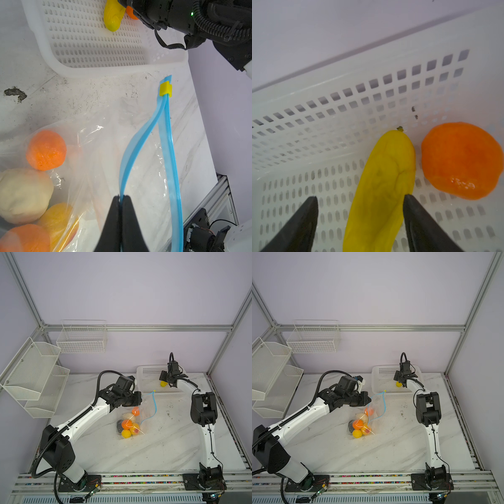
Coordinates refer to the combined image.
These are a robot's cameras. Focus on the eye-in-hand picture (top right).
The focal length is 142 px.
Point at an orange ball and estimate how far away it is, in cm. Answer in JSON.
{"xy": [461, 160], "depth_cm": 11.1}
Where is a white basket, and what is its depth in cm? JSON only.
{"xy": [334, 98], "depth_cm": 11.7}
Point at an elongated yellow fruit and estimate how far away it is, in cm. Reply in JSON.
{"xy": [382, 185], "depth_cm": 12.0}
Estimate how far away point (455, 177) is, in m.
0.113
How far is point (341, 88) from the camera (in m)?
0.109
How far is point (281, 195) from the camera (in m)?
0.189
